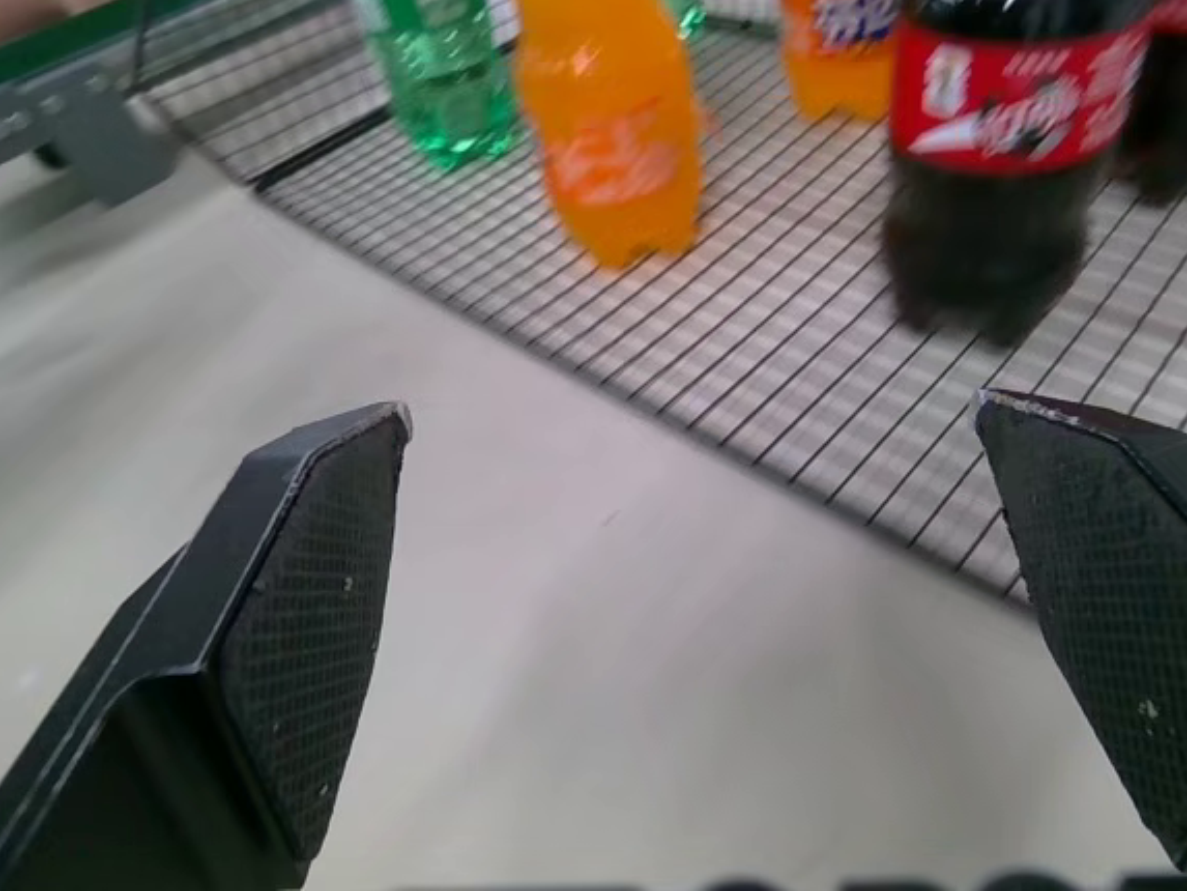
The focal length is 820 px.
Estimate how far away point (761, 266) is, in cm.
32.7
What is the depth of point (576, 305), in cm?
32.8
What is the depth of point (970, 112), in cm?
23.6
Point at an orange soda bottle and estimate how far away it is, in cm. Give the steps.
Pixel: (603, 77)
Edge pixels: (518, 90), (687, 57)
Apparent span = √((687 - 518)² + (90 - 57)²) = 172 px
True span ≈ 6.4 cm
Distance from the camera = focal length × true span / apparent span = 820 × 6.4 / 172 = 30.5 cm
